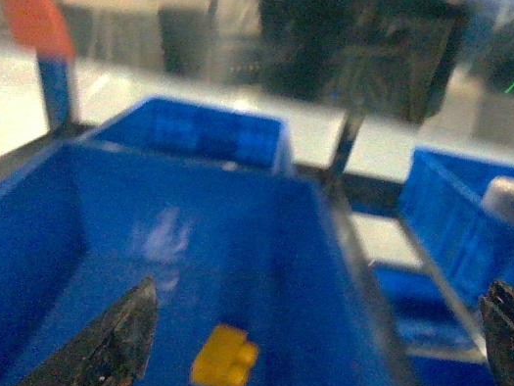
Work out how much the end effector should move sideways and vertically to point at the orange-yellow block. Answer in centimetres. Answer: 7.1 left and 29.0 down
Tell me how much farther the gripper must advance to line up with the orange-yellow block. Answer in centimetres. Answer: 21.6
